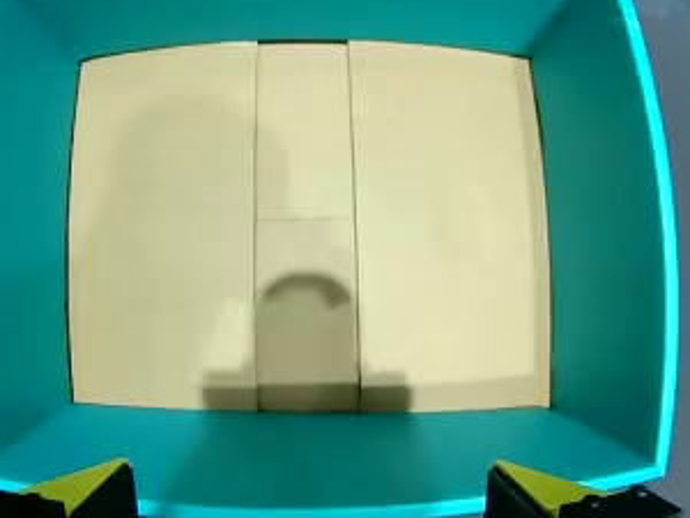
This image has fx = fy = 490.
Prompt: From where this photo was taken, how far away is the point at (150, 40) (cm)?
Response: 31.4 cm

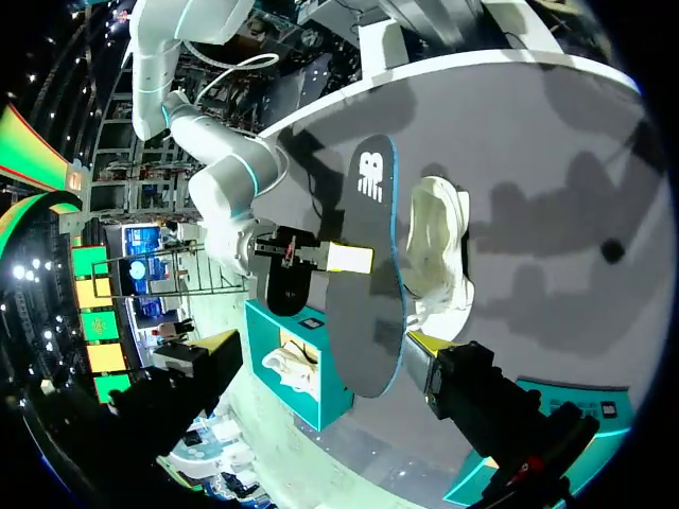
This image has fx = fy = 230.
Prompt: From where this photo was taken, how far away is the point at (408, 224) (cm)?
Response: 43.3 cm

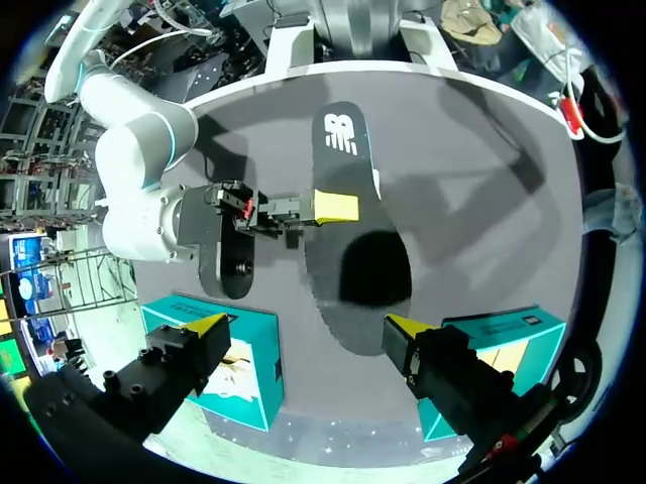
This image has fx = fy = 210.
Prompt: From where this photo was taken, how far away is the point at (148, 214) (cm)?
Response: 18.6 cm

